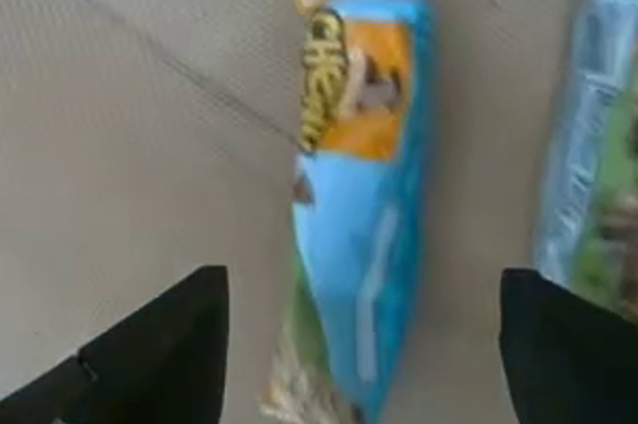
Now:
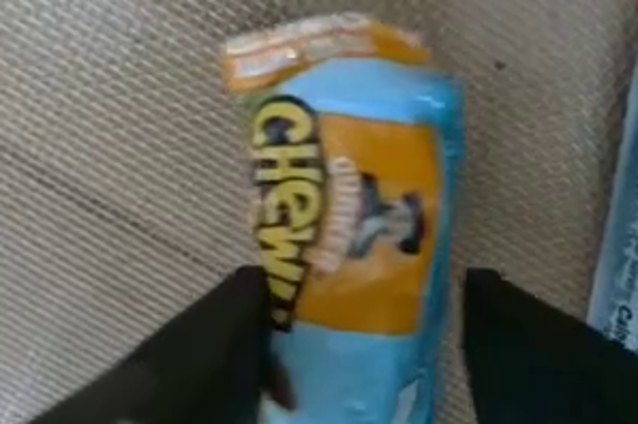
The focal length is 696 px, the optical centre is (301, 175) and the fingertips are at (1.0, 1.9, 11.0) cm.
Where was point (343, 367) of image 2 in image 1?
[344, 180]
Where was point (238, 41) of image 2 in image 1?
out of view
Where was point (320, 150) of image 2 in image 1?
[343, 45]
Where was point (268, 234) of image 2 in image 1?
[309, 99]
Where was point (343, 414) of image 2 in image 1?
[341, 213]
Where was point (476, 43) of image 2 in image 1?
out of view
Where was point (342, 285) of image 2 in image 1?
[348, 129]
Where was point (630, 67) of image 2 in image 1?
[578, 6]
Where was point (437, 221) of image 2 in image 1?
[410, 88]
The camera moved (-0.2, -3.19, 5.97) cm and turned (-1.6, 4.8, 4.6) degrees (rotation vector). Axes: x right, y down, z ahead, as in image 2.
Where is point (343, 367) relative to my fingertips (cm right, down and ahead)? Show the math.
In image 1: (344, 180)
Lens distortion: small
With the camera's turn undone = (344, 180) rotated by (1.6, -4.8, -4.6) degrees = (285, 159)
Parallax in y = 159 - 367 = -208 px
Pixels from centre = 159 - 175 = -16 px
Depth = (focal length · move down - pixels from centre · move ahead) / parallax = (696 · (-3.19) - (-16) · 5.97) / (-208) = (-2220.24 - (-95.52)) / (-208) = -2124.72 / (-208) = 10.2 cm
Right of the camera = (x - centre x) · depth / focal length = (343 - 301) · 10.2 / 696 = 0.6 cm
Down from the camera = (y - centre y) · depth / focal length = (367 - 175) · 10.2 / 696 = 2.8 cm
Offset = (right, down, depth) - fingertips = (0.6, 2.8, 10.2) - (1.0, 1.9, 11.0) = (-0.4, 0.9, -0.8) cm
Is that point where the fingertips would close? yes
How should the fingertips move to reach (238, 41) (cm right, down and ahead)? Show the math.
In image 1: out of view, so can't triangulate
Depth ≈ 10.2 cm
Right of the camera = (x - centre x) · depth / focal length = (238 - 301) · 10.2 / 696 = -0.9 cm
Down from the camera = (y - centre y) · depth / focal length = (41 - 175) · 10.2 / 696 = -2.0 cm
Offset = (right, down, depth) - fingertips = (-0.9, -2.0, 10.2) - (1.0, 1.9, 11.0) = (-1.9, -3.9, -0.8) cm
Is that point where the fingertips would close? no
